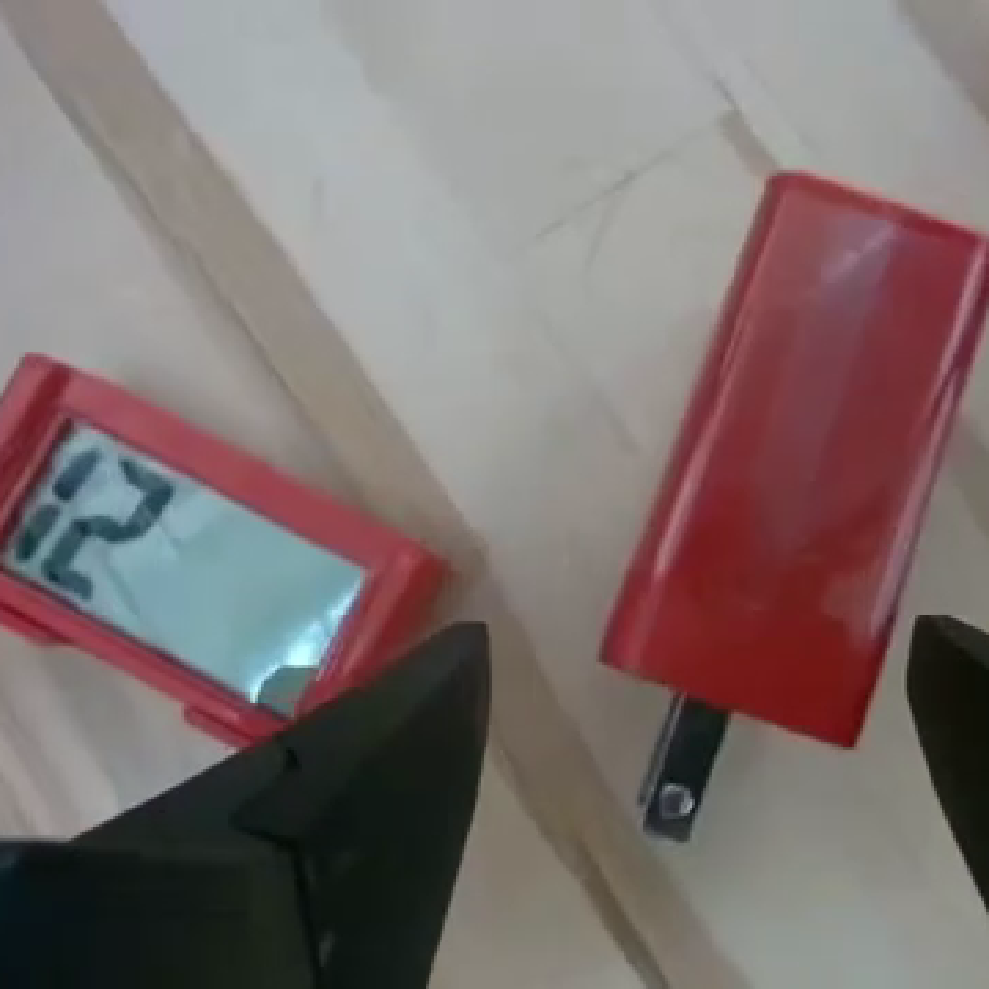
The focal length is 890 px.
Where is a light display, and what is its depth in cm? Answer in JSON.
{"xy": [157, 550], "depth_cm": 12.1}
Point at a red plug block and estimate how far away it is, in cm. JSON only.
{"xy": [803, 451], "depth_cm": 8.4}
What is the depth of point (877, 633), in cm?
8.3
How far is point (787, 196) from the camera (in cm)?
8.7
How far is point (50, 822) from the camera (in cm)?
12.7
